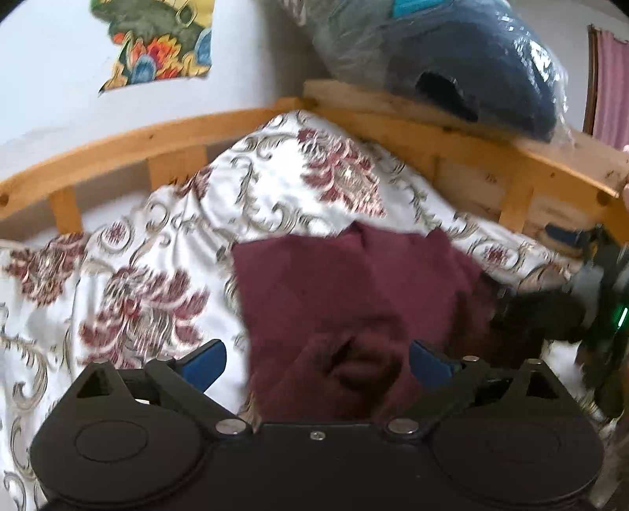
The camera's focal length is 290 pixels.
Quick one: depth of the surface at column 219, row 228? Measure in centimeters. Use a full sentence.
The surface at column 219, row 228 is at a depth of 40 cm.

Please tell me the depth of the surface at column 537, row 212 as seen from the camera. Measure in centimeters. Use a full sentence.
The scene depth at the surface at column 537, row 212 is 41 cm.

camera distance: the surface at column 129, row 315 less than the surface at column 171, row 37? Yes or no?
Yes.

From this vantage point, how far off is the surface at column 155, row 159? Measure in centimeters. Use a full sentence.
The surface at column 155, row 159 is at a depth of 45 cm.

If you measured straight from the surface at column 155, row 159 to the surface at column 171, row 37 with a ruler, what would you get? Measure in centimeters. Use a full sentence.
The estimated distance from the surface at column 171, row 37 to the surface at column 155, row 159 is 27 cm.

How far off is the surface at column 523, row 102 from whoever took this picture? Measure in centimeters. Use a full sentence.
Along the camera's viewing axis, the surface at column 523, row 102 is 28 cm out.

The surface at column 388, row 232 — depth? Measure in centimeters. Use a full sentence.
The distance between the camera and the surface at column 388, row 232 comes out to 41 cm.

